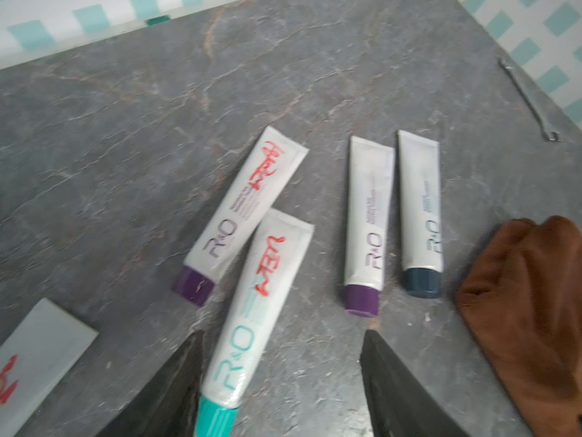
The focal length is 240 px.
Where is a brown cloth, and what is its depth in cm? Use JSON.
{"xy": [541, 310], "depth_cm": 21.5}
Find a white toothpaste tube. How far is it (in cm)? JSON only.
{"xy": [276, 155], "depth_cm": 23.0}
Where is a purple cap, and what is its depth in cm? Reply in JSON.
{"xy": [359, 295], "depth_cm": 19.0}
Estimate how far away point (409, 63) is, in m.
0.313
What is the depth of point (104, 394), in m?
0.167
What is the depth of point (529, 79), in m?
0.344
